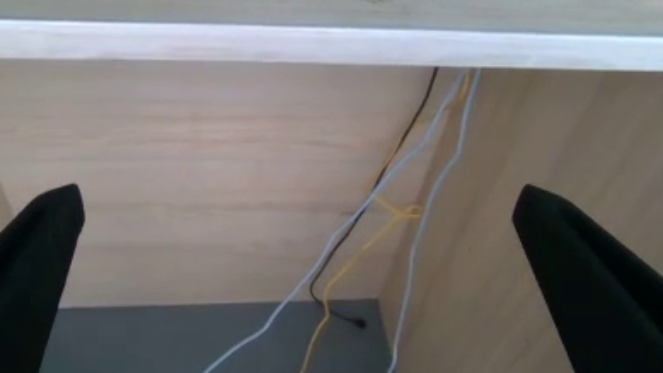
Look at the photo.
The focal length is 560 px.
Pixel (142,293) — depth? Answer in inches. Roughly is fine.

Approximately 45 inches.

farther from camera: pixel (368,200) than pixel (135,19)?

Yes.

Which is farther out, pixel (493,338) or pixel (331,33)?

Pixel (493,338).

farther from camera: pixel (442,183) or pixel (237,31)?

Pixel (442,183).

